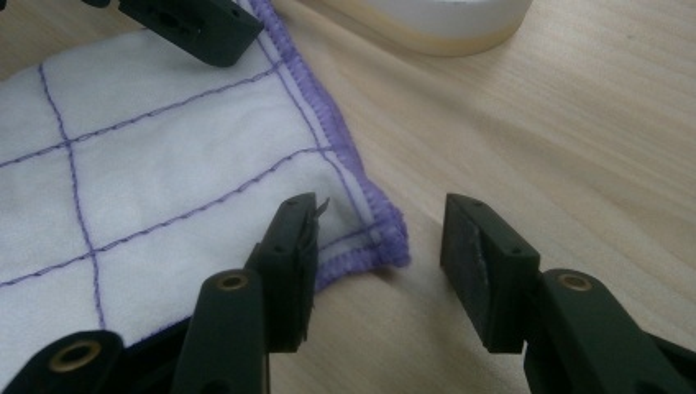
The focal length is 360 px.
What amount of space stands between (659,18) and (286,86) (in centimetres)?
14.8

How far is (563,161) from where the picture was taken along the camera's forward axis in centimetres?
12.0

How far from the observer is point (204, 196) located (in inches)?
4.94

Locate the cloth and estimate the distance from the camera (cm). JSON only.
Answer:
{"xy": [164, 189], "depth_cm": 12.8}

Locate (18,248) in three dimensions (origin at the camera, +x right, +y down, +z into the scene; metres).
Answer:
(-0.115, 0.018, 0.124)

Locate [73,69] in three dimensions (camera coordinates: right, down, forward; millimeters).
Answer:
(-118, -55, 152)

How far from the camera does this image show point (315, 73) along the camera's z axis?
0.142m

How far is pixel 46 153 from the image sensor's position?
0.137m

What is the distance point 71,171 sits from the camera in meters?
0.133

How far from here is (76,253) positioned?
0.121 meters

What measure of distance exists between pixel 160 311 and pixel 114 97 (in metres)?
0.091

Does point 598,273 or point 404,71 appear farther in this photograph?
point 404,71

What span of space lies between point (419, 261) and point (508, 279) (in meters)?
0.047

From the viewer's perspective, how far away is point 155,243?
0.395 feet

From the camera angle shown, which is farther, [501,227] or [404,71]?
[404,71]

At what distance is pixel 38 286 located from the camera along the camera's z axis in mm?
118

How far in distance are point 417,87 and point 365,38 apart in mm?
32

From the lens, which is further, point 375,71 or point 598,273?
point 375,71
